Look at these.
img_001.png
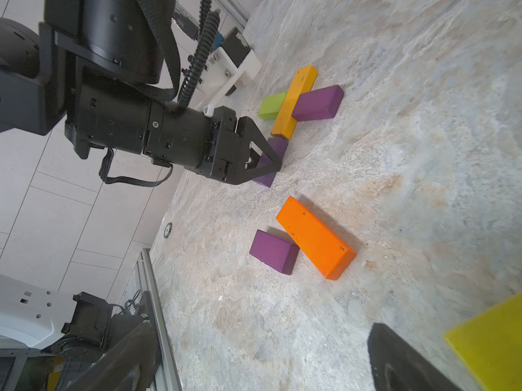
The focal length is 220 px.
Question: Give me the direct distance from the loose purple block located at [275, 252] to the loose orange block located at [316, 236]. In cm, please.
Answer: 5.2 cm

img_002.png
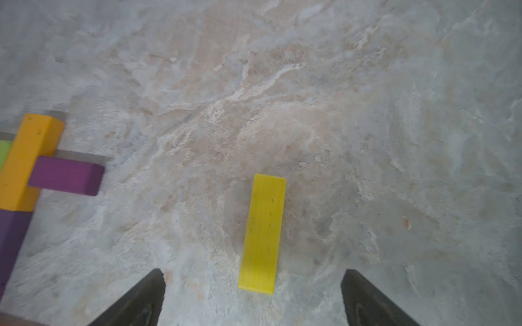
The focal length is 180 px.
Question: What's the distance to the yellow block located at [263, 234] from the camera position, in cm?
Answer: 15.4 cm

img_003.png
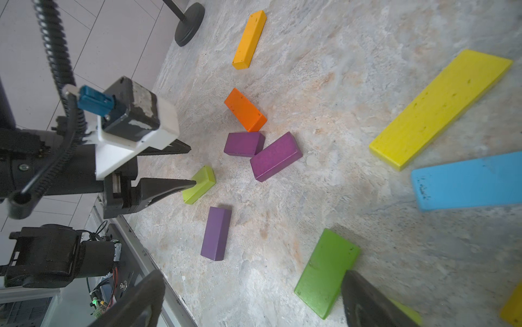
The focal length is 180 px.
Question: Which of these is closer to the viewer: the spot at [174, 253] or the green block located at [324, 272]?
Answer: the green block located at [324, 272]

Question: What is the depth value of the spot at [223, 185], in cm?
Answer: 27.7 cm

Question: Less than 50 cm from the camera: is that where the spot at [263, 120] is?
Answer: yes

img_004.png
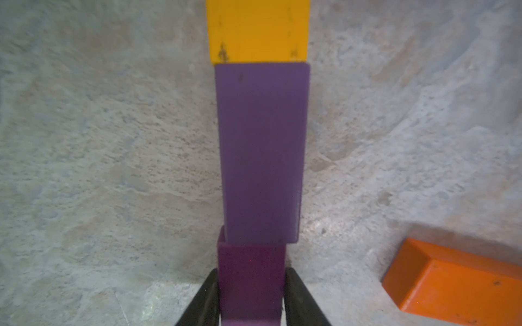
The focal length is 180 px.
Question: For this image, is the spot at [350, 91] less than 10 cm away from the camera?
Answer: yes

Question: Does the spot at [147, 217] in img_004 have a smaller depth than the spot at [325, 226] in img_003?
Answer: yes

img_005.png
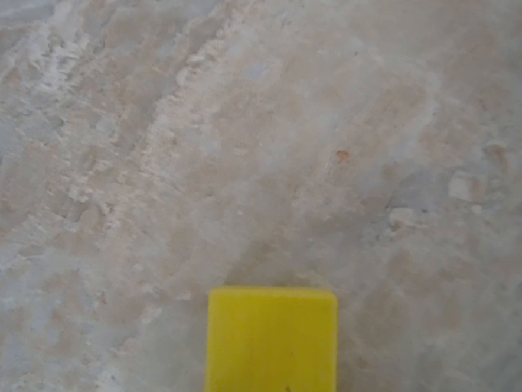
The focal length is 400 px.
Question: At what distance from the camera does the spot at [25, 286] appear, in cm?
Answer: 11.1 cm

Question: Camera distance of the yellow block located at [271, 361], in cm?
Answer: 8.6 cm

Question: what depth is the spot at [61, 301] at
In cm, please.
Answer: 10.9 cm

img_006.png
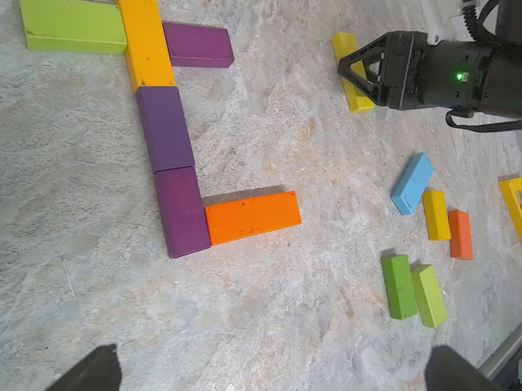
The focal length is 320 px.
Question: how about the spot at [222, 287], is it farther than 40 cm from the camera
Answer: no

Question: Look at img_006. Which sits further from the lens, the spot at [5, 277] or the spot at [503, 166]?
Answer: the spot at [503, 166]

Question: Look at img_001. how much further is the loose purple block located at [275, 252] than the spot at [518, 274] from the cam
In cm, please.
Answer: 11.9 cm

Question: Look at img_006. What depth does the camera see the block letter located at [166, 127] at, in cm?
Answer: 23.6 cm

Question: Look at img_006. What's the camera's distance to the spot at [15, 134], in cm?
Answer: 20.3 cm

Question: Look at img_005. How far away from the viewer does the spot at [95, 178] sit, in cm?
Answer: 11.3 cm

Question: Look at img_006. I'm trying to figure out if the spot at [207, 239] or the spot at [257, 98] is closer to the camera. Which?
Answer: the spot at [207, 239]

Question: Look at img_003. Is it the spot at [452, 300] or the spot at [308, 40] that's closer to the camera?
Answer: the spot at [452, 300]

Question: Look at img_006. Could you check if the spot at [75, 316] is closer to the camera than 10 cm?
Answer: no

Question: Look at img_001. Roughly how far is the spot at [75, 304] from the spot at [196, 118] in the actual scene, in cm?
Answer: 37.6 cm

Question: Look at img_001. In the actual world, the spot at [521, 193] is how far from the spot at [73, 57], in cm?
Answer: 30.8 cm

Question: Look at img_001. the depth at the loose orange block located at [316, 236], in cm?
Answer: 19.5 cm

